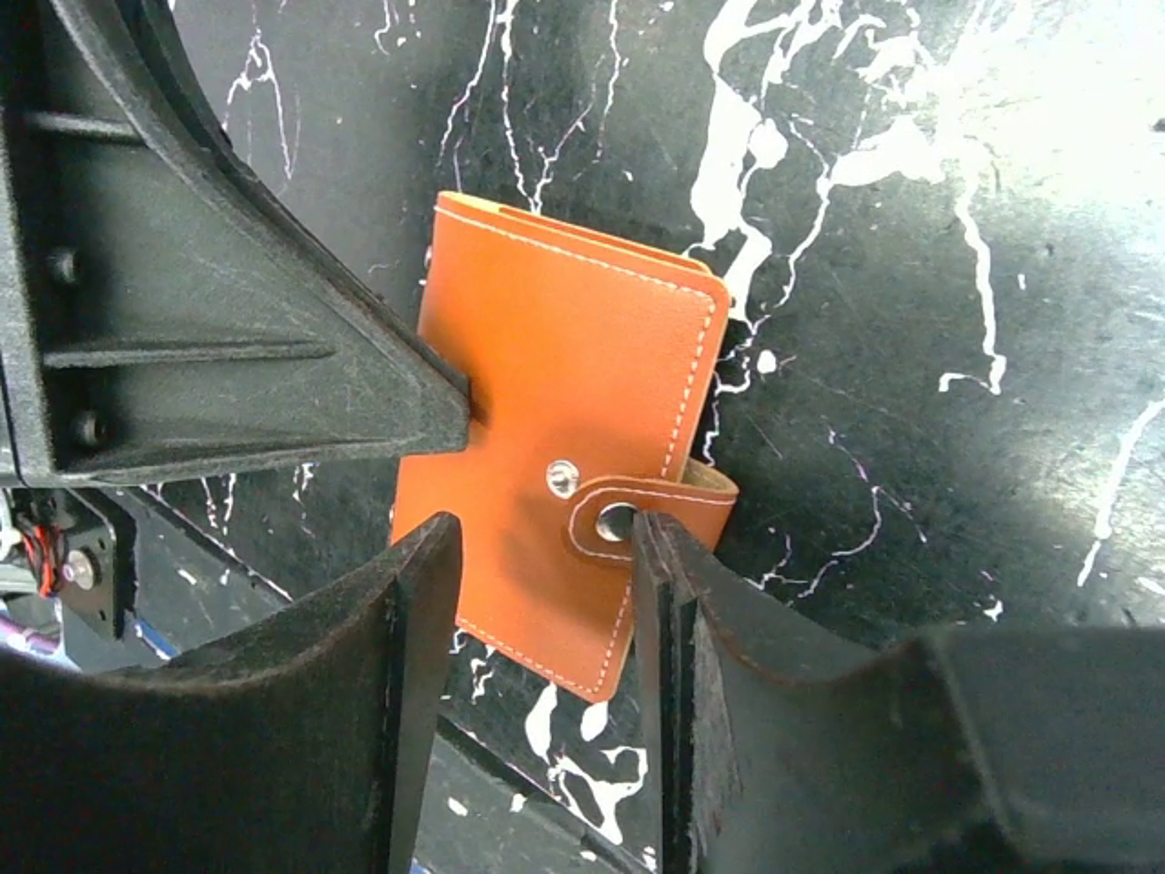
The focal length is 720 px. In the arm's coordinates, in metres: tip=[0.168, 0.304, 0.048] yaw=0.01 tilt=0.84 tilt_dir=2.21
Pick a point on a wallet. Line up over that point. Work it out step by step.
Wallet: at (585, 335)
Where the gripper would land: (577, 508)
Gap right in the image ≈ 0.001 m
Gap up in the image ≈ 0.038 m
Image right, in the arm's axes = (cos(yaw), sin(yaw)) = (cos(0.01), sin(0.01)) = (1.000, 0.010)
Image up, in the arm's axes = (-sin(yaw), cos(yaw)) = (-0.010, 1.000)
Move = gap right * image right + gap up * image up = 0.001 * (1.000, 0.010) + 0.038 * (-0.010, 1.000) = (0.001, 0.038) m
Target = tip + move = (0.168, 0.304) + (0.001, 0.038) = (0.169, 0.342) m
Distance to move = sqrt(0.001^2 + 0.038^2) = 0.038 m
Lined up already (within 0.02 m)? 0.038 >= 0.02, so no
